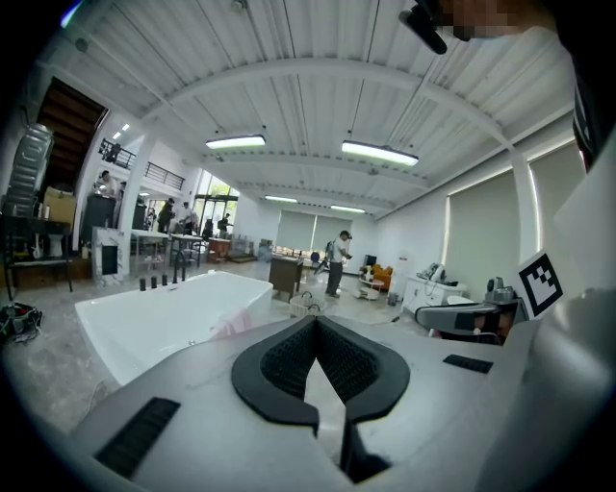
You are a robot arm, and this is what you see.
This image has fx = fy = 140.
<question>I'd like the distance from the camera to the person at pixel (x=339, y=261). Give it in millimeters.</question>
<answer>approx. 3268 millimeters</answer>
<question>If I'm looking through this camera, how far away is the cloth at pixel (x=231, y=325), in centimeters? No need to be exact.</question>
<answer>approx. 68 centimeters</answer>
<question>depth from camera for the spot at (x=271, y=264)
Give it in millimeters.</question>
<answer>approx. 2433 millimeters</answer>
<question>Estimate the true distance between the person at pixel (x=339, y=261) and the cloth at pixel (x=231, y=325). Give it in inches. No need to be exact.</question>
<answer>approx. 110 inches</answer>
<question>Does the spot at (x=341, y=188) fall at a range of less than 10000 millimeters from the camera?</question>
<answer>yes</answer>
